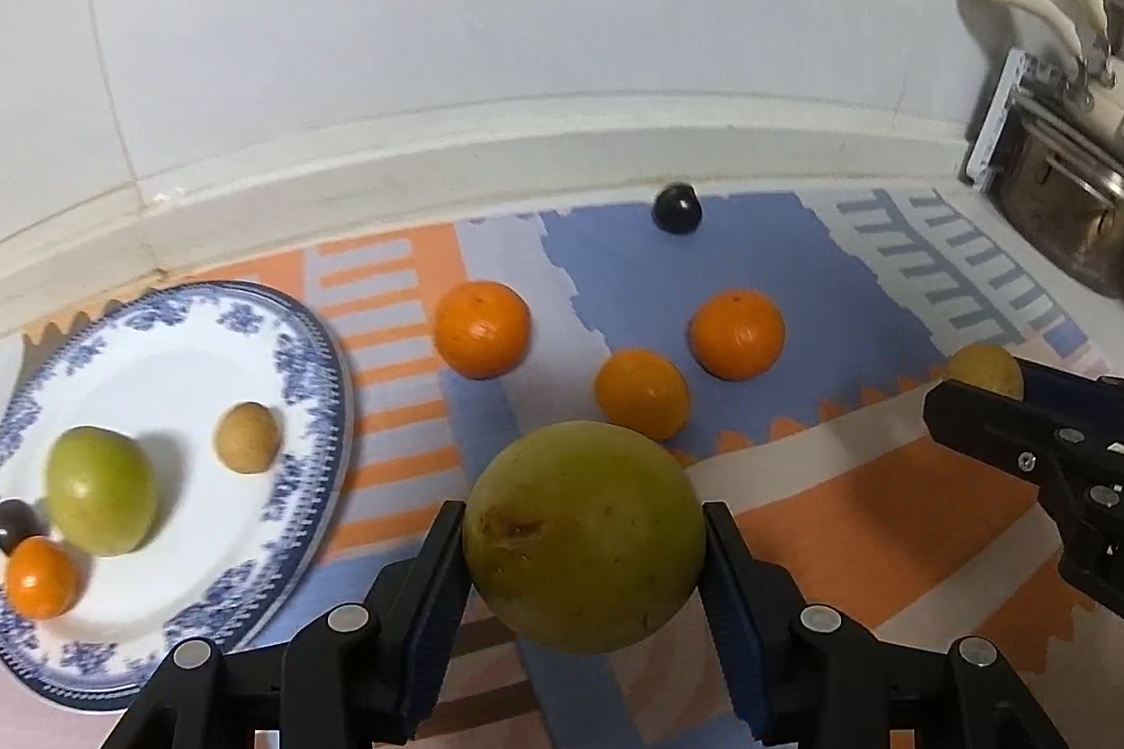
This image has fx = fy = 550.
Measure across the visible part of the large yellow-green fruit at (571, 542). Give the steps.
Physical span ≈ 4.5 cm
Edges: (474, 585), (693, 489)
Span in the image = √((693 - 474)² + (585 - 489)²) = 239 px
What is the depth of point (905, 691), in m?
0.061
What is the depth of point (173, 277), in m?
0.266
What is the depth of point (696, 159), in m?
0.357
